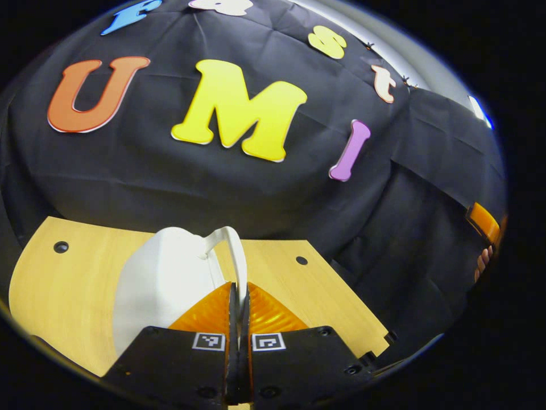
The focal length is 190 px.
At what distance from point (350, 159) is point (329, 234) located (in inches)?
14.14

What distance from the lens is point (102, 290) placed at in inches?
7.62

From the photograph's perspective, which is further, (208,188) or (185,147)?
(208,188)

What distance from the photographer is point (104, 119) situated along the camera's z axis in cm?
20.2

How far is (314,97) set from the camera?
15.76 inches

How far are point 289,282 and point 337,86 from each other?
67.9cm

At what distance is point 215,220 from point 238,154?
20.5 centimetres

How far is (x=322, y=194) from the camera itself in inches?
23.22

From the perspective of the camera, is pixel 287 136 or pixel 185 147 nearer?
pixel 185 147

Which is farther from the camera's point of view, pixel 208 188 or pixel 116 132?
pixel 208 188

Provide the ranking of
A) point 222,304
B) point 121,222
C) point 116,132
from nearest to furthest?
point 222,304 < point 116,132 < point 121,222

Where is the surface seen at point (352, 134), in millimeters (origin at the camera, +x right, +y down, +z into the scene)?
(277, -262, 522)

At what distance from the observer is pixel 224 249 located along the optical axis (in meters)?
0.508

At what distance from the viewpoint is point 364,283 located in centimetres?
82.7

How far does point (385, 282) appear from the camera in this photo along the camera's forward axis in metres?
0.756

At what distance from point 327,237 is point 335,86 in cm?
65.3

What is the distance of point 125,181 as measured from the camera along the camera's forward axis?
0.958 ft

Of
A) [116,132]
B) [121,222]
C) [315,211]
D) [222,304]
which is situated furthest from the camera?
[315,211]

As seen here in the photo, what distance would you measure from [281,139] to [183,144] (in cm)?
23.4

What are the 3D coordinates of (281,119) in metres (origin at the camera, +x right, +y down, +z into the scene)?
(0.028, -0.234, 0.395)

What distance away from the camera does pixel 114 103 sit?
196 millimetres

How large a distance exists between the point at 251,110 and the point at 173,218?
349 mm

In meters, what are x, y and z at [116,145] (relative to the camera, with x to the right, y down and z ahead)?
(-0.312, -0.144, 0.246)
